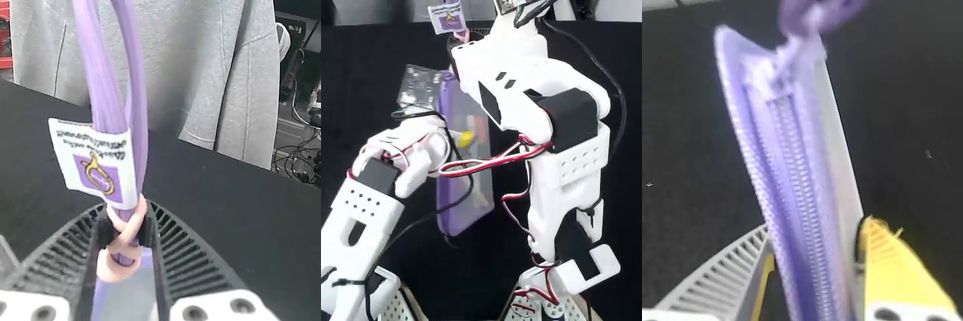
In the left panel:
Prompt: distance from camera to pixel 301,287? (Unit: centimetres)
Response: roughly 38.7 cm

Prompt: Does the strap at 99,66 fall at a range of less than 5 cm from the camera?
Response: no

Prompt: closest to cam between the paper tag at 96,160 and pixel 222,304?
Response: pixel 222,304

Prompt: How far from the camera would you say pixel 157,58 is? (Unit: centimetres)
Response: roughly 53.5 cm

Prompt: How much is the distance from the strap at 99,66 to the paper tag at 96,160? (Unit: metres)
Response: roughly 0.034 m

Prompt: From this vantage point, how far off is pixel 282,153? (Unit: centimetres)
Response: roughly 138.1 cm

